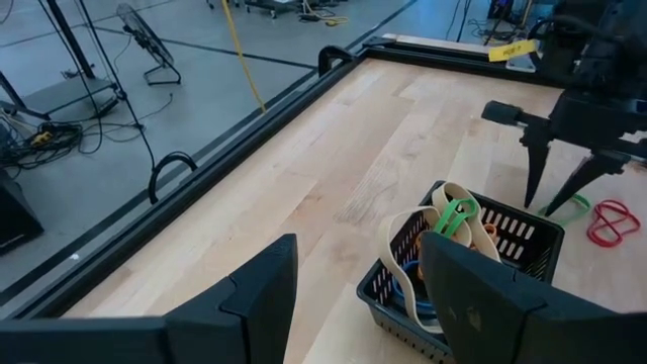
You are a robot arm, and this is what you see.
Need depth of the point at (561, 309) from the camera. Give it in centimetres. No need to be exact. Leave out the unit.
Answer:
6
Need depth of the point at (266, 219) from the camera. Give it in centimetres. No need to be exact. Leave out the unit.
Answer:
35
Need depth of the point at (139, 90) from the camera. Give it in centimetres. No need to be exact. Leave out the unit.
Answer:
259
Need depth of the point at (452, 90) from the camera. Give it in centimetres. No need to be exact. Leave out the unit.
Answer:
57
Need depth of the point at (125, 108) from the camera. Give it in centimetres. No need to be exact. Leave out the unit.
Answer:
235
